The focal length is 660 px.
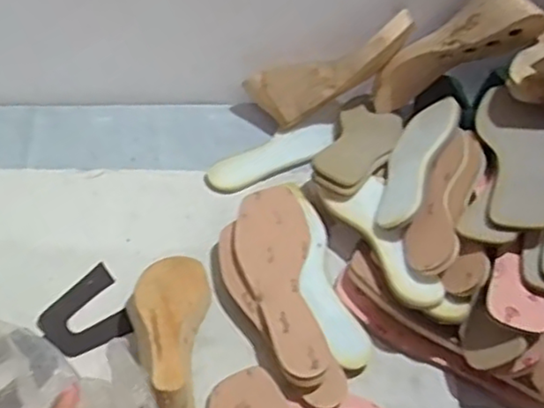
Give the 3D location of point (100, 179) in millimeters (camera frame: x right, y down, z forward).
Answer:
(-225, -33, 843)

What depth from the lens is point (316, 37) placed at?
0.884 metres

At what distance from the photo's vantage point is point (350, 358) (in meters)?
0.714

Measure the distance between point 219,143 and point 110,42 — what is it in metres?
0.198

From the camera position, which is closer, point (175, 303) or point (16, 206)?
point (175, 303)

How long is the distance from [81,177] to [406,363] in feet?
1.497

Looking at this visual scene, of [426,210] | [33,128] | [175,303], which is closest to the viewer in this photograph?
[175,303]

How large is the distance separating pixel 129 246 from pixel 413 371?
34.8cm

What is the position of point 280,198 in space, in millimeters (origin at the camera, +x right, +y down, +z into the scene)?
(7, -5, 778)

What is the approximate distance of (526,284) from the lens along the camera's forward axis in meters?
0.683

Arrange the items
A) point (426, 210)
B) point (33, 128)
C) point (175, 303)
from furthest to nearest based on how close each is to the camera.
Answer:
point (33, 128), point (426, 210), point (175, 303)

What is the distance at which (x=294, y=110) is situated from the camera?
0.908 meters

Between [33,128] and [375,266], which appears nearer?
[375,266]

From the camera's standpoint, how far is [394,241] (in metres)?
0.761

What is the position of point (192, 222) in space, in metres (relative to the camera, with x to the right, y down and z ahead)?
(-0.099, 0.023, 0.802)

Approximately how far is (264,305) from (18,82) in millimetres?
482

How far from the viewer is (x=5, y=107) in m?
0.906

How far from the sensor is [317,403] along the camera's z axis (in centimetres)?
66.1

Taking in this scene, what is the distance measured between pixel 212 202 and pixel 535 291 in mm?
369

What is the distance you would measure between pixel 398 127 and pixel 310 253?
287 mm

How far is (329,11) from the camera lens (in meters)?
0.871

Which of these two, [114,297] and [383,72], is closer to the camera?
[114,297]

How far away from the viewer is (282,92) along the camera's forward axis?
90.4 centimetres
